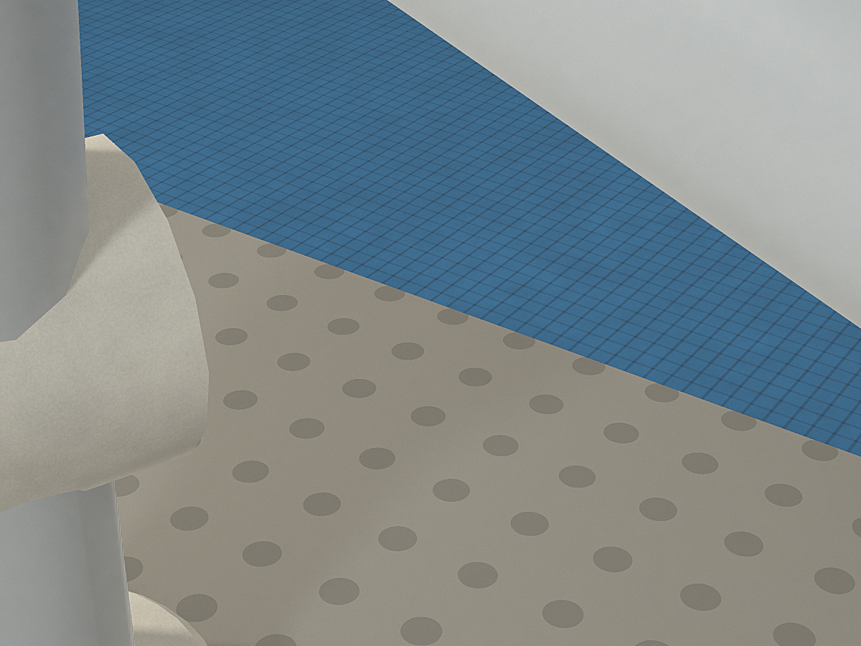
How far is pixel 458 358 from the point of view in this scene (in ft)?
2.56

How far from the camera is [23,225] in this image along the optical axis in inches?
15.59

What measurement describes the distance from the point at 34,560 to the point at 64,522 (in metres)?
0.01

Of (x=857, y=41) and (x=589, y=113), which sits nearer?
(x=857, y=41)

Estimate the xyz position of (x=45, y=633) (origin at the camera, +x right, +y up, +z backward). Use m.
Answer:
(-0.115, -0.093, -0.472)

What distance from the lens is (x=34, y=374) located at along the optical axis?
16.47 inches

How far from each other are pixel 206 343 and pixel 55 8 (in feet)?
1.40

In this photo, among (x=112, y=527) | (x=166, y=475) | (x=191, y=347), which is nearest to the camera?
(x=191, y=347)

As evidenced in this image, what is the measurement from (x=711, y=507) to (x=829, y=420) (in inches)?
51.70

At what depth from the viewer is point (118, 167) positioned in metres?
0.45

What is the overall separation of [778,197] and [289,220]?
2135 millimetres

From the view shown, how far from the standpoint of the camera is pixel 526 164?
253.8 centimetres

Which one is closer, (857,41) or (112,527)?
(857,41)

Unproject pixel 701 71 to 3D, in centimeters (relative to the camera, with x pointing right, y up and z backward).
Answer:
(4.3, 4.0, -25.0)

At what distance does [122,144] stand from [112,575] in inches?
85.48

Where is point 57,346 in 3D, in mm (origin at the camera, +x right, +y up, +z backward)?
(-99, -6, -420)

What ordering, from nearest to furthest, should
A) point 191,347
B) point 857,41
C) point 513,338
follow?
point 857,41 < point 191,347 < point 513,338

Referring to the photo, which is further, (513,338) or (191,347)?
(513,338)

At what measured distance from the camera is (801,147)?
250mm

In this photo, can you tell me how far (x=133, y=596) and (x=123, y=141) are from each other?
210.0 centimetres

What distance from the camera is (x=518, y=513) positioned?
2.219 feet

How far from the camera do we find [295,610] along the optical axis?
62.4 centimetres

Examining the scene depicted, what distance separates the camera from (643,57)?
25.4 cm
